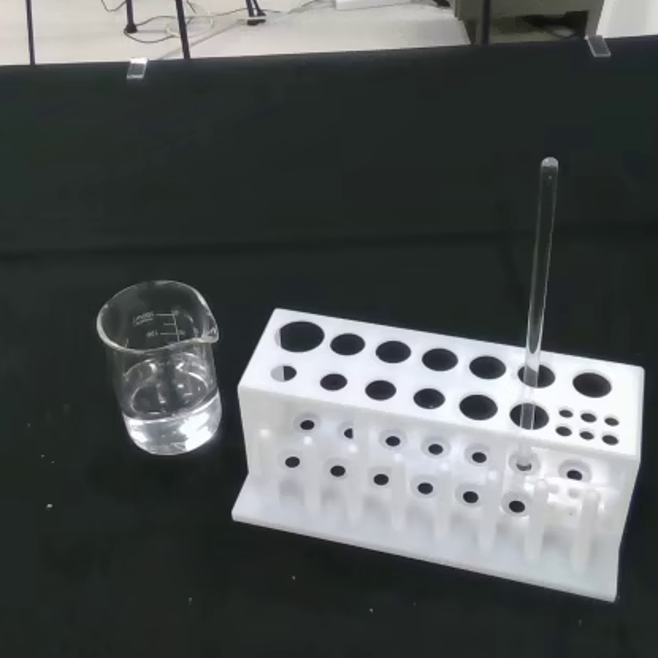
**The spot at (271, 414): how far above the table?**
6.9 cm

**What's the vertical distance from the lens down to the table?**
50.1 cm

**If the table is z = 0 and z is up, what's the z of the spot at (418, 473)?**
4.9 cm

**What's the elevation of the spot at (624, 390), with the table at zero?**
9.0 cm

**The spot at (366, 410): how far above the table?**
8.8 cm

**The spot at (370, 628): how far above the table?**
0.0 cm

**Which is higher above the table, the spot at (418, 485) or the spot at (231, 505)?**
the spot at (418, 485)

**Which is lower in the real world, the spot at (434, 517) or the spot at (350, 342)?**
the spot at (434, 517)

